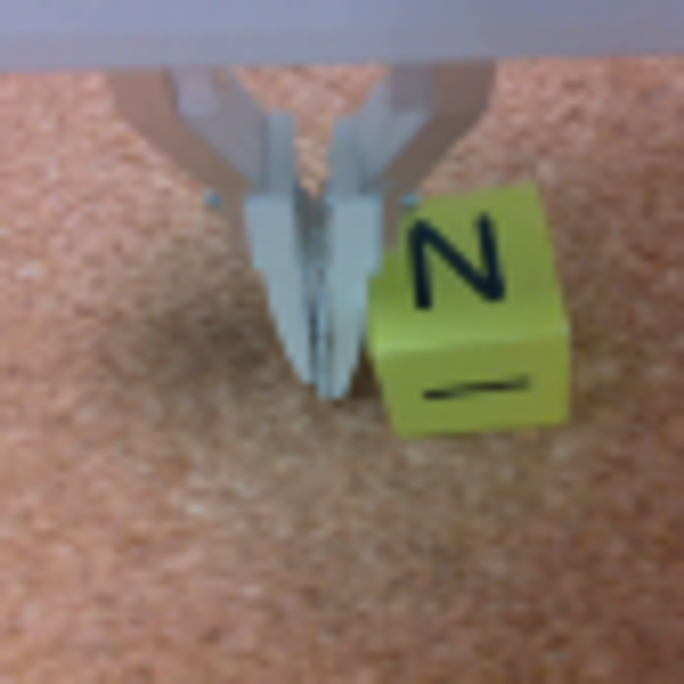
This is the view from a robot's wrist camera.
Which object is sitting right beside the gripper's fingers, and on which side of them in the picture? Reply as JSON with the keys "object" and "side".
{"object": "block", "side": "right"}
camera to the point at (378, 533) longer than camera to the yellow block located at (468, 321)?
no
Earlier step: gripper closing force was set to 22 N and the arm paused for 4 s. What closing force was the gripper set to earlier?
The gripper's closing force was set to 22 N.
Next: the point at (240, 329) or the point at (305, 639), which is closer to the camera?
point at (305, 639)
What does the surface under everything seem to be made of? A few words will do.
Speckled brown cork
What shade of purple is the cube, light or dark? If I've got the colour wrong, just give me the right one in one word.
Yellow
